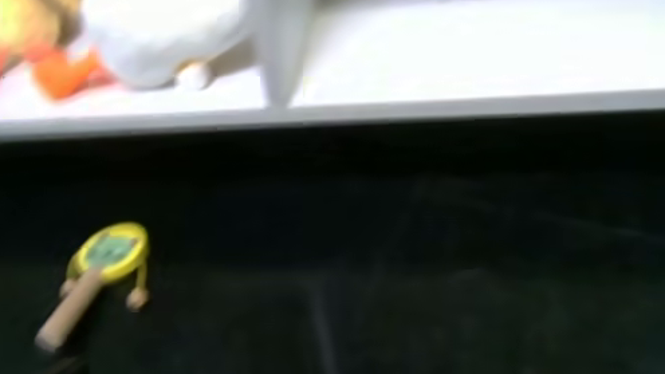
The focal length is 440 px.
Should a planner that only sees the right half of the picture be able to grasp the rattle at (110, 256)?
(1) yes
(2) no
-> 2
Measuring in pixels up from the bottom edge of the photo, is the yellow plush duck at (22, 19) at a greater height than the rattle at (110, 256)?
(1) no
(2) yes
-> 2
